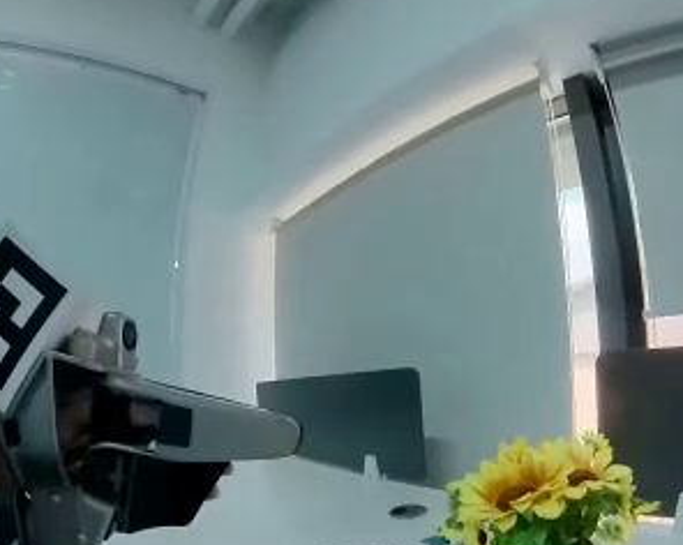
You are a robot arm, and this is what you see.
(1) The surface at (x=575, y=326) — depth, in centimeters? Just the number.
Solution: 60.1
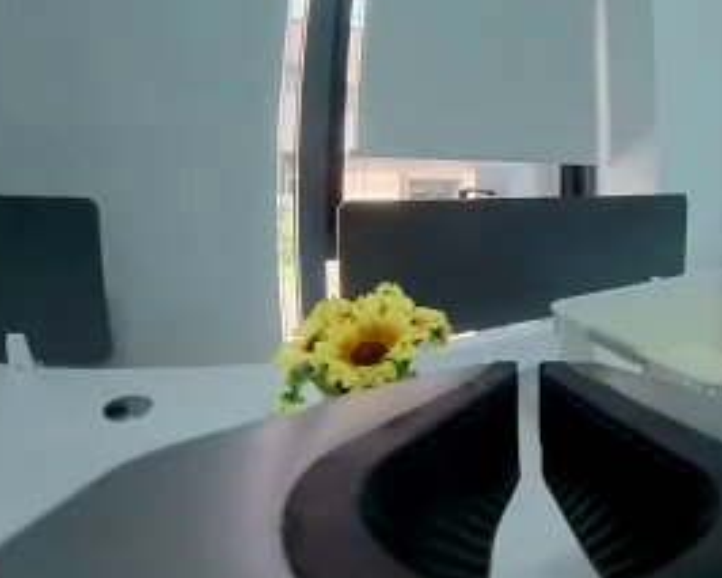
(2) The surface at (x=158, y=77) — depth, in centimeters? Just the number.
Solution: 70.0
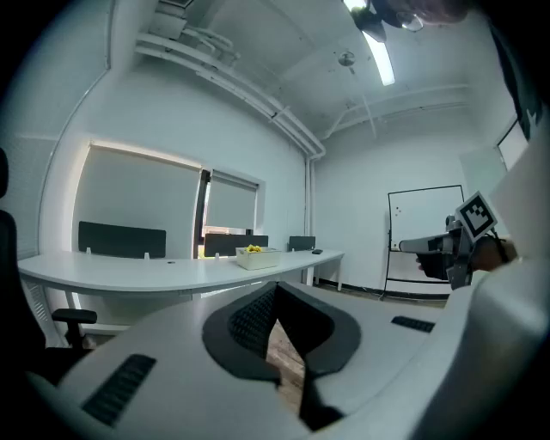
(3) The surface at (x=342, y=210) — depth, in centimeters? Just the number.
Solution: 233.7
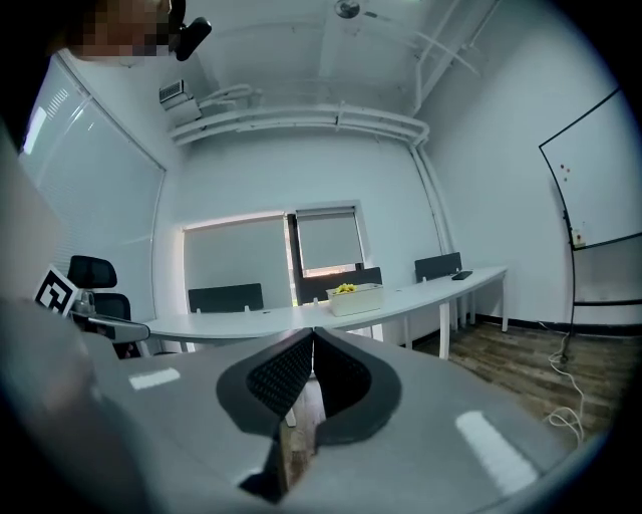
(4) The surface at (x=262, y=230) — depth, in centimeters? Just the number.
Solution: 155.7
